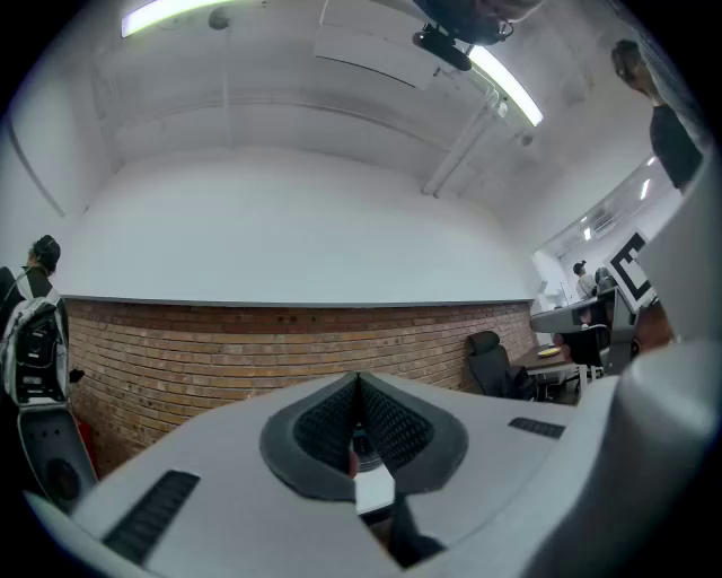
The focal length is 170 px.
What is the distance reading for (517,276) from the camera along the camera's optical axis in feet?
6.139

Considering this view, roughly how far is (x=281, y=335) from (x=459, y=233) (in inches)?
77.63

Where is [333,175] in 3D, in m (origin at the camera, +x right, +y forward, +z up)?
(-0.230, 1.412, 1.055)

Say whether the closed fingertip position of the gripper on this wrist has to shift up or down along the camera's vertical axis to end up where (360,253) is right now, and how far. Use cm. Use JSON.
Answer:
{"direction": "up", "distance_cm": 28.6}

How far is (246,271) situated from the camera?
82.8cm

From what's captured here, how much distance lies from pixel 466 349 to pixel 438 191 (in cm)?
182.5

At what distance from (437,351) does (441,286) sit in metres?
0.497

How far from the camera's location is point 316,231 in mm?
1074

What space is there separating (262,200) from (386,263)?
99.8cm

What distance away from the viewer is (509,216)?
100.47 inches

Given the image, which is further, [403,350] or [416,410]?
[403,350]

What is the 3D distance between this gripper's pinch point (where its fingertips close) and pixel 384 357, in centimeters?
99.6

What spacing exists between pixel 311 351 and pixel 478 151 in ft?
9.267

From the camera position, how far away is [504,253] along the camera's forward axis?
6.521 ft

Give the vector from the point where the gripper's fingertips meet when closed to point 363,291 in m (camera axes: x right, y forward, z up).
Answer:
(0.026, 0.891, 0.034)

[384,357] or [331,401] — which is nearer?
[331,401]

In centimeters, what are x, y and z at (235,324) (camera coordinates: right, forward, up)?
(-69.0, 82.9, -20.3)

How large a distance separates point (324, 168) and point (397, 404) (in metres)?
1.841

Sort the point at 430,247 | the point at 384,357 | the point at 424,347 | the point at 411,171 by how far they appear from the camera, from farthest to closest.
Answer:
the point at 411,171 → the point at 430,247 → the point at 424,347 → the point at 384,357

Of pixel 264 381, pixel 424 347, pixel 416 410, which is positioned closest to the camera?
pixel 416 410

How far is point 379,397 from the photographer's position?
86 mm

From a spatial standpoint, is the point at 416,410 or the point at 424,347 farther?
the point at 424,347

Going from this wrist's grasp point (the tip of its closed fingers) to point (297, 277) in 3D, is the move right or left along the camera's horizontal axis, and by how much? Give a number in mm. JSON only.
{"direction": "left", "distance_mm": 343}

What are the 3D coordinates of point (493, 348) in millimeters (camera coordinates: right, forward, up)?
(1148, 1179, -507)

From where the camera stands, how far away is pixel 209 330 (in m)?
0.763

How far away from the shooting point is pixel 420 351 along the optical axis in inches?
43.66

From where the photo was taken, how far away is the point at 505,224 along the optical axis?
2.630 metres
